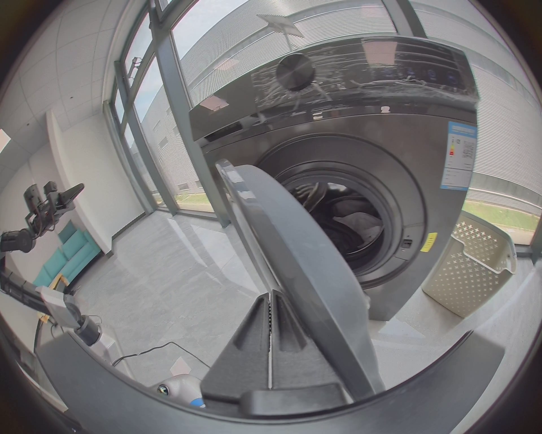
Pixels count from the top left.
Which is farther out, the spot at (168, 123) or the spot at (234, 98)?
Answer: The spot at (168, 123).
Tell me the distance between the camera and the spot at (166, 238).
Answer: Roughly 166.9 cm from the viewpoint.
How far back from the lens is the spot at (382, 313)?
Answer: It's 41.5 cm away.
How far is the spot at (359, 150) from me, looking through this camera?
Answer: 20.4 cm.
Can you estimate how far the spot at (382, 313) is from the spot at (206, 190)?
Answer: Looks like 145.3 cm.
